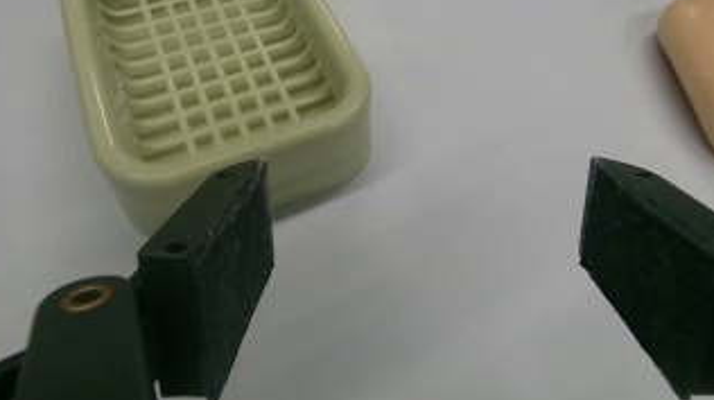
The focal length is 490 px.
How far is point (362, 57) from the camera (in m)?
0.21
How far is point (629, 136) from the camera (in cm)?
19.5
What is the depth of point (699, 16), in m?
0.21
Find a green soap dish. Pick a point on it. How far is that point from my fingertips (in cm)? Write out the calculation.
Where the fingertips would meet: pixel (419, 195), depth ≈ 11.4 cm
Green soap dish: pixel (222, 77), depth ≈ 17.0 cm
Forward = object depth − fingertip depth = 17.0 − 11.4 = 5.6 cm
Right of the fingertips ≈ -6.3 cm
Down from the fingertips ≈ -3.7 cm
Distance = √(forward² + right² + down²) = √(5.6² + (-6.3)² + (-3.7)²) = 9.2 cm
